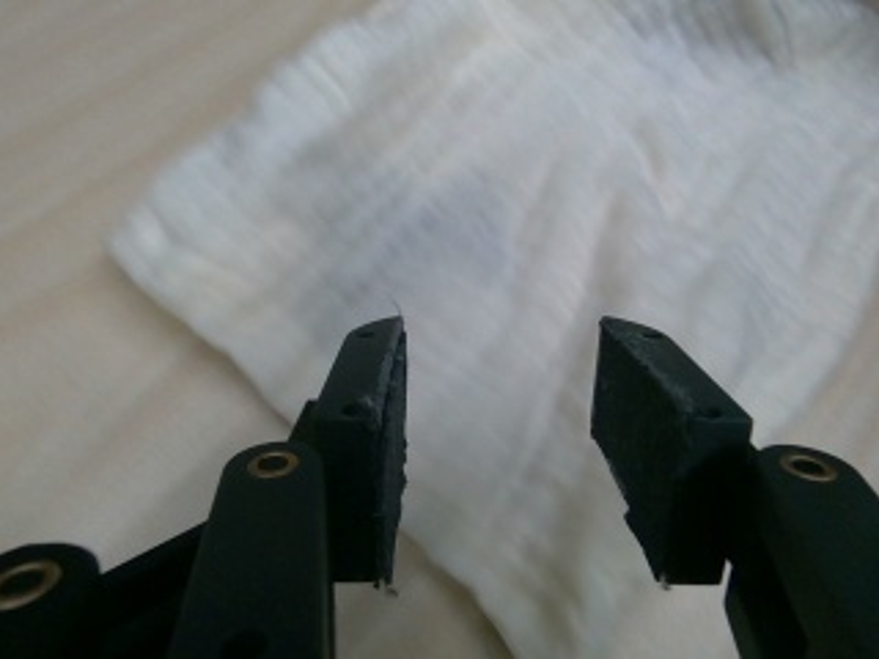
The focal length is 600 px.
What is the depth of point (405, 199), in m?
0.186
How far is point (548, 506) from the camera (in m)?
0.151
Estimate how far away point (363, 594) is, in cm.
13.9
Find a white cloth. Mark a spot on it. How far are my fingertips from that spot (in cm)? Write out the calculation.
Where the fingertips would meet: pixel (501, 369), depth ≈ 11.4 cm
White cloth: pixel (512, 168), depth ≈ 19.5 cm
Ahead = object depth - fingertip depth = 19.5 - 11.4 = 8.1 cm
Right of the fingertips ≈ 1.1 cm
Down from the fingertips ≈ -6.0 cm
Total distance = sqrt(ahead^2 + right^2 + down^2) = sqrt(8.1^2 + 1.1^2 + (-6.0)^2) = 10.1 cm
